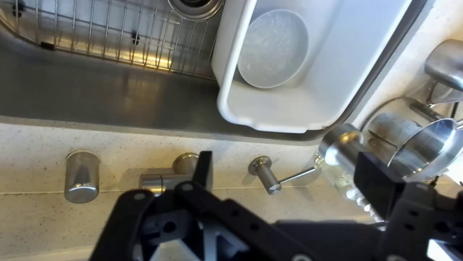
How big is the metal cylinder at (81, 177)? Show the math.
Physical size ≈ 7.5 cm
Opposite edges: (81, 203), (83, 150)
Size in pixels = sqrt((83 - 81)^2 + (203 - 150)^2) = 53 px
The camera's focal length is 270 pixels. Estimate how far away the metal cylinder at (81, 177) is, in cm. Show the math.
Distance = focal length * physical size / size in pixels = 270 * 7.5 / 53 = 38.2 cm
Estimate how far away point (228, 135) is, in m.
0.501
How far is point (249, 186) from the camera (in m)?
0.592
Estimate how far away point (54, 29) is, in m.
0.492
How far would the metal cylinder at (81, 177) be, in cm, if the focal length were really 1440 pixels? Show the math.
Distance = focal length * physical size / size in pixels = 1440 * 7.5 / 53 = 203.8 cm
